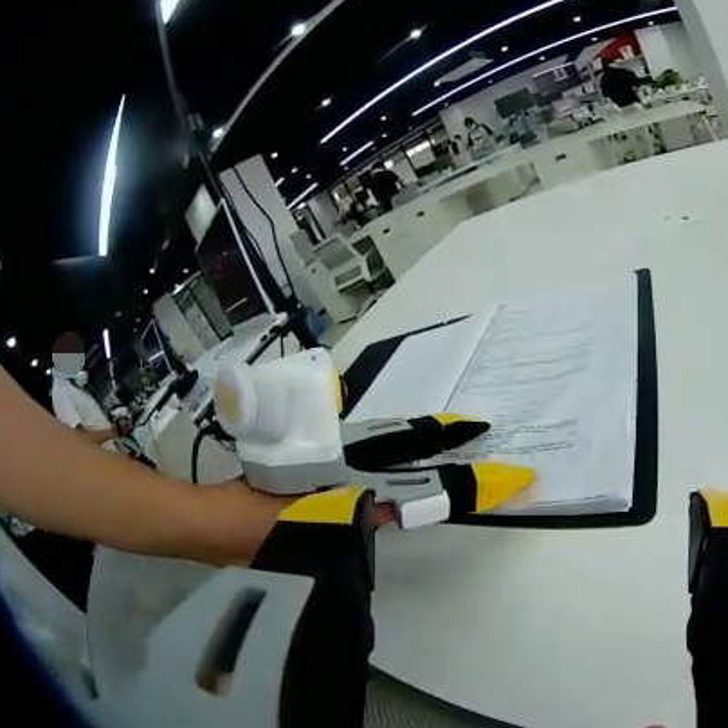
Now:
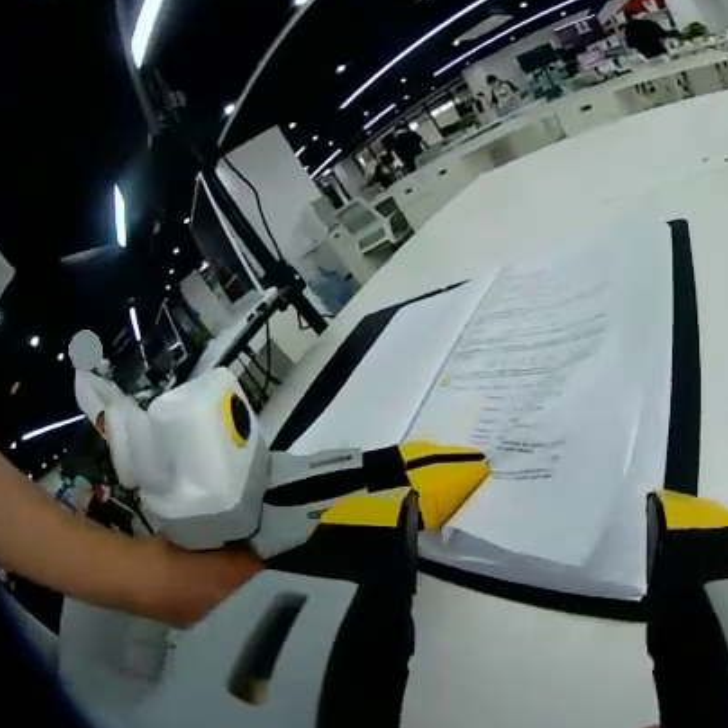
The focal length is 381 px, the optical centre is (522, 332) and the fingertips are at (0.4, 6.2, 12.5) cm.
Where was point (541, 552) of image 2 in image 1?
[549, 506]
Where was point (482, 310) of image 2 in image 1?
[487, 338]
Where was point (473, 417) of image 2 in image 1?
[490, 412]
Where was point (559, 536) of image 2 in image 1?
[564, 498]
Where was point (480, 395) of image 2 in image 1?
[494, 398]
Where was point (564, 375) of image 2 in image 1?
[564, 384]
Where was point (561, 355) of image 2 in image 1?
[559, 369]
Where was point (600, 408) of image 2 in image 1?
[592, 408]
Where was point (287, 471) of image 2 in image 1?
[349, 435]
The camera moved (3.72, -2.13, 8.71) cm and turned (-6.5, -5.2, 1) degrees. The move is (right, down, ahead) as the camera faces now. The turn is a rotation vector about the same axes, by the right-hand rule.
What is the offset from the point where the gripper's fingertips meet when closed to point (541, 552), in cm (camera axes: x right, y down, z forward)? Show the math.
Match in image 1: (549, 506)
Lens distortion: too large to triangulate
Estimated depth ≈ 14.6 cm
Right of the camera ≈ 0.8 cm
Down from the camera ≈ 9.6 cm
Offset = (right, down, depth) - fingertips = (0.8, 9.6, 14.6) - (0.4, 6.2, 12.5) = (0.4, 3.4, 2.1) cm
Between the fingers? no
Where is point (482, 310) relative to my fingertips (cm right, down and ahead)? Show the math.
Match in image 1: (487, 338)
Lens distortion: small
Corrected for the turn = (487, 338) rotated by (6.5, 5.2, -1) degrees = (521, 295)
Parallax in x = 521 - 482 = 39 px
Pixels from centre = 521 - 522 = -1 px
Depth = (focal length × move right - pixels from centre × move ahead) / parallax = (381 × 3.72 - (-1) × 8.71) / 39 = (1417.32 - (-8.71)) / 39 = 1426.03 / 39 = 36.6 cm
Right of the camera = (x - centre x) × depth / focal length = (482 - 522) × 36.6 / 381 = -3.8 cm
Down from the camera = (y - centre y) × depth / focal length = (310 - 332) × 36.6 / 381 = -2.1 cm
Offset = (right, down, depth) - fingertips = (-3.8, -2.1, 36.6) - (0.4, 6.2, 12.5) = (-4.2, -8.3, 24.1) cm
Between the fingers? no
